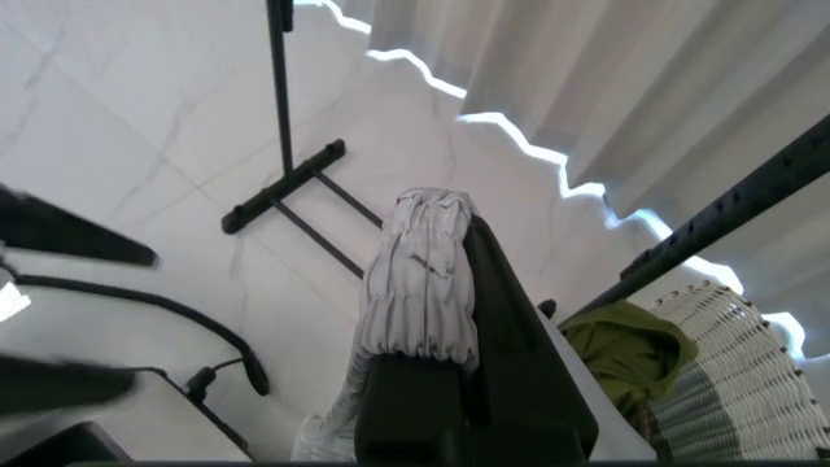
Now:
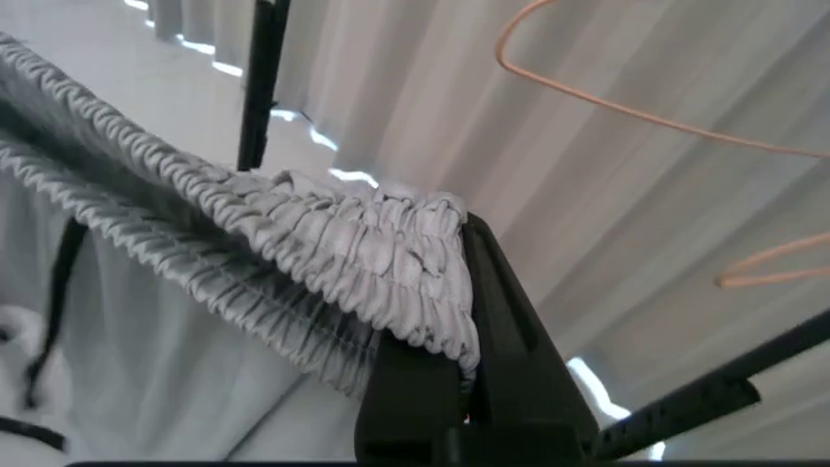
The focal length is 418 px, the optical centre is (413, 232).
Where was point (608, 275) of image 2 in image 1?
[682, 113]
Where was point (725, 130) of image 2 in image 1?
out of view
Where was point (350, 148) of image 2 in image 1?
[389, 20]
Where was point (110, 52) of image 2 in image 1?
out of view
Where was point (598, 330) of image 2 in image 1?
[670, 176]
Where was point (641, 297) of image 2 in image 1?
[721, 131]
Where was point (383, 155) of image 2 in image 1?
[424, 21]
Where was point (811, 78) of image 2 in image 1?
out of view
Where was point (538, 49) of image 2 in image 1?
out of view
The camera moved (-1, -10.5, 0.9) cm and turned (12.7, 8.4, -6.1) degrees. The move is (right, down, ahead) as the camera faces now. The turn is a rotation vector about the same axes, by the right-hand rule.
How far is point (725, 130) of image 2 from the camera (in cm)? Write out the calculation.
Match in image 1: out of view, so can't triangulate
Depth ≈ 84.3 cm
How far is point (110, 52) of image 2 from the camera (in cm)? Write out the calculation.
Match in image 1: out of view, so can't triangulate
Depth ≈ 149.3 cm
